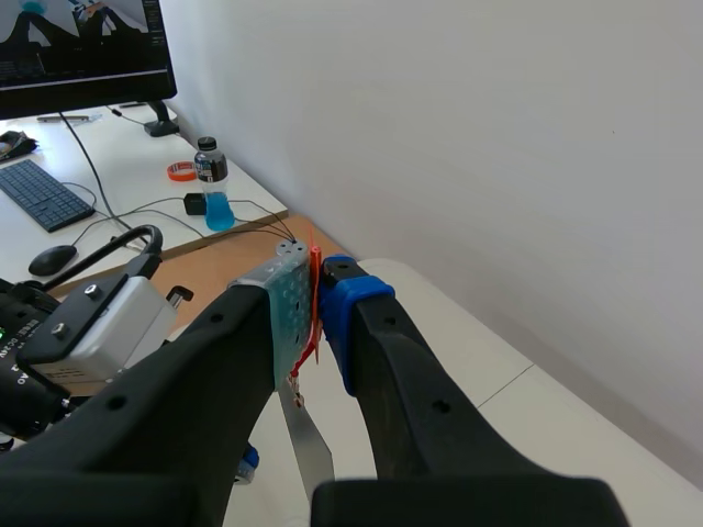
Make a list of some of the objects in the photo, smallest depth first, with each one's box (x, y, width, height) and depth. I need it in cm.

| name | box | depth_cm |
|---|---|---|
| black computer mouse | [29, 245, 49, 32] | 89.5 |
| plastic bottle | [194, 137, 41, 95] | 94.4 |
| small black box | [183, 193, 24, 22] | 107.2 |
| computer monitor | [0, 0, 176, 119] | 108.9 |
| black keyboard | [0, 160, 94, 73] | 109.2 |

